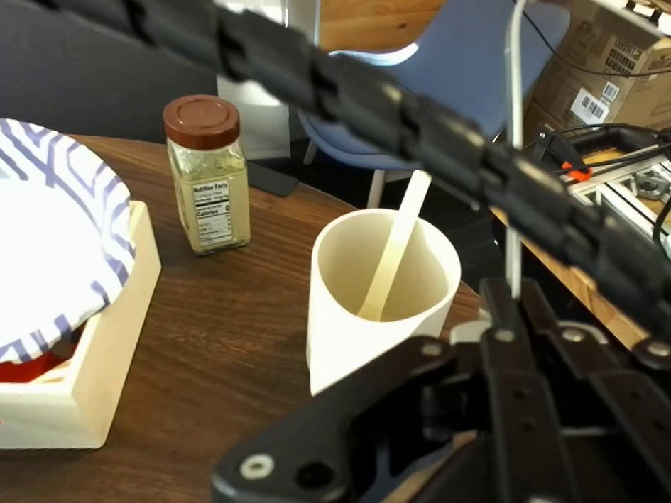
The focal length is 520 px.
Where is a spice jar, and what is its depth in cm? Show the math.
Location: (210, 191)
Edges: (198, 95), (220, 250)
Size in the image = √((220 − 198)² + (250 − 95)²) = 157 px
Real size ≈ 11.2 cm
Depth = focal length × real size ÷ size in the image = 520 × 11.2 ÷ 157 = 37.1 cm
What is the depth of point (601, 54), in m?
1.965
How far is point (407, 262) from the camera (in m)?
0.311
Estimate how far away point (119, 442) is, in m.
0.290
